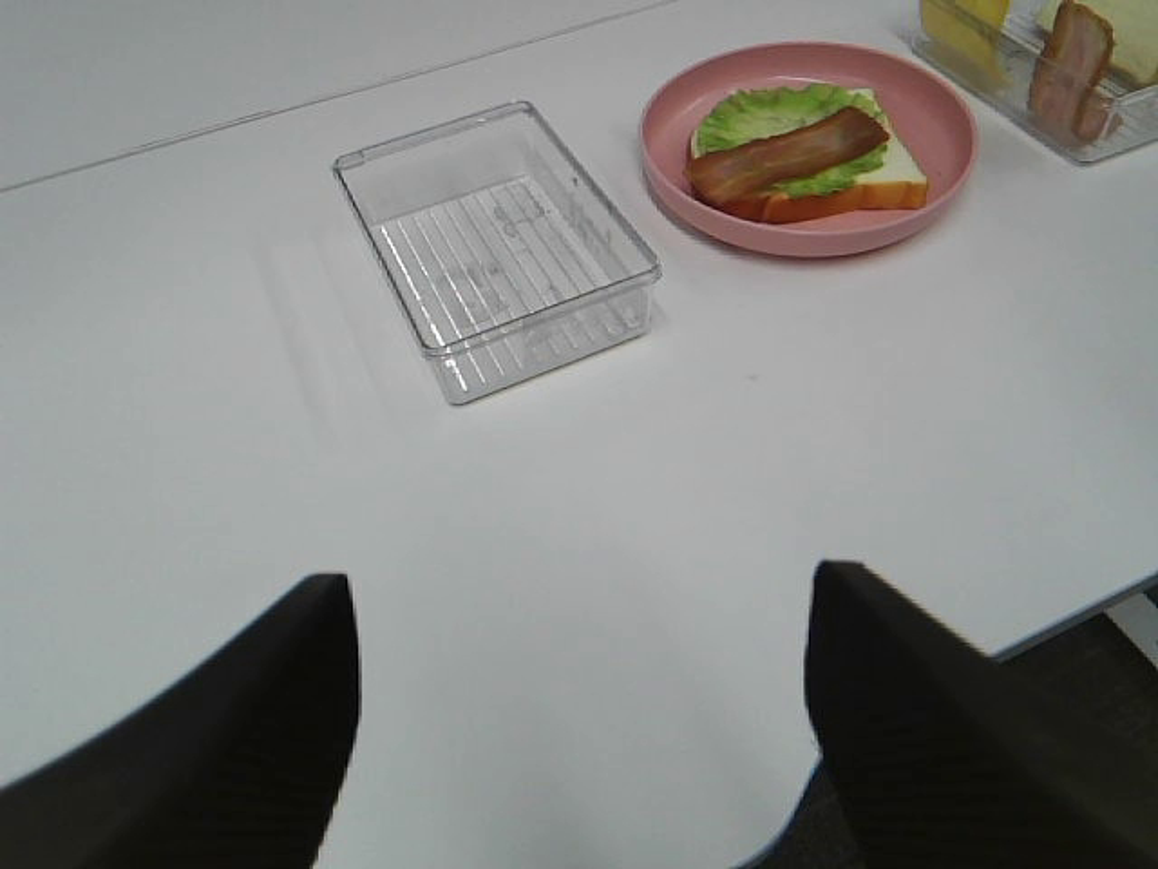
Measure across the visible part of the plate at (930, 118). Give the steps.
Actual span ~ 20.4 cm
Edge pixels: (643, 149), (976, 149)
Span in pixels = 976 - 643 = 333 px
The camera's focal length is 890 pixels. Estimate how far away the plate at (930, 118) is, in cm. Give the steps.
Depth = focal length * actual span / span in pixels = 890 * 20.4 / 333 = 54.5 cm
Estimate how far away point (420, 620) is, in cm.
39.6
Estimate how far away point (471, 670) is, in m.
0.379
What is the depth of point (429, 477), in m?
0.448
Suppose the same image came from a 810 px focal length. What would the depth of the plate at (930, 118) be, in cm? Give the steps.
Depth = focal length * actual span / span in pixels = 810 * 20.4 / 333 = 49.6 cm
